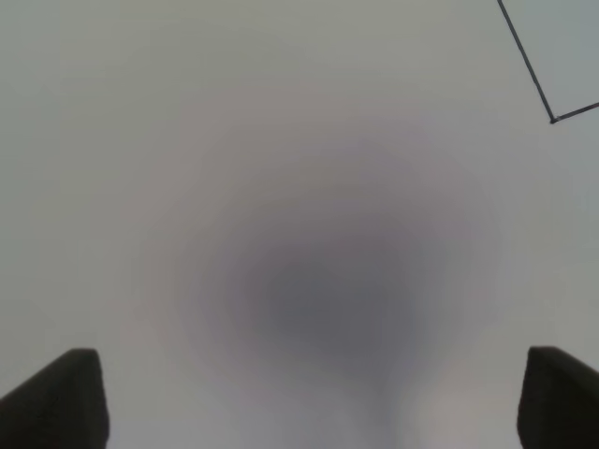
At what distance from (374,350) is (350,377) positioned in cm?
2.2

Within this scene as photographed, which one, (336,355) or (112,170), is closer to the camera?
(336,355)

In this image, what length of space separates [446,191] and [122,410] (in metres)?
0.243

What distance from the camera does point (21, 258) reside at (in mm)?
382

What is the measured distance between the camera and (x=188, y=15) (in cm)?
38.7

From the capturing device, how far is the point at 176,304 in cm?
36.3

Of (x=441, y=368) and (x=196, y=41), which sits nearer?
(x=441, y=368)

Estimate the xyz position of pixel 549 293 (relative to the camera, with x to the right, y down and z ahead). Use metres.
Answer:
(0.142, 0.038, 0.331)

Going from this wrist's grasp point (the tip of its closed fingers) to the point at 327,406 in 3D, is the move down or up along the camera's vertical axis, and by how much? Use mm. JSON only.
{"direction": "down", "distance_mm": 77}

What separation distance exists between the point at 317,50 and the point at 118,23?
0.141 meters

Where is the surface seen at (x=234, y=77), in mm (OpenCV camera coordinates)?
(-46, -100, 376)

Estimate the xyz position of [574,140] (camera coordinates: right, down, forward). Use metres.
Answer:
(0.159, -0.052, 0.339)

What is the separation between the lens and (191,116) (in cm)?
37.7

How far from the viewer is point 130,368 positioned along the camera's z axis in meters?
0.361

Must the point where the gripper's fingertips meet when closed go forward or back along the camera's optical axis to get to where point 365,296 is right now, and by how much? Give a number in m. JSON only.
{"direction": "forward", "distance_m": 0.222}

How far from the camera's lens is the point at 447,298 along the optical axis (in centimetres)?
33.9

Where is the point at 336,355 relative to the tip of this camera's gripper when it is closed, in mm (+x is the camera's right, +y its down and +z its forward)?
(16, 47, 220)

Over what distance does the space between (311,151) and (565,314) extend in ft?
0.588

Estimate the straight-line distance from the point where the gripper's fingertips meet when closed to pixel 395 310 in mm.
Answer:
225

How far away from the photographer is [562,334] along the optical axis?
0.328 m

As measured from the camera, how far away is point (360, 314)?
0.345 meters

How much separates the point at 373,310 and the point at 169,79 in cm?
20.4

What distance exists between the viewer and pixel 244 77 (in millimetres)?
375

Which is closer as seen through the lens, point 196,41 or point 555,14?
point 555,14

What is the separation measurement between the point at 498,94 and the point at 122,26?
254 millimetres
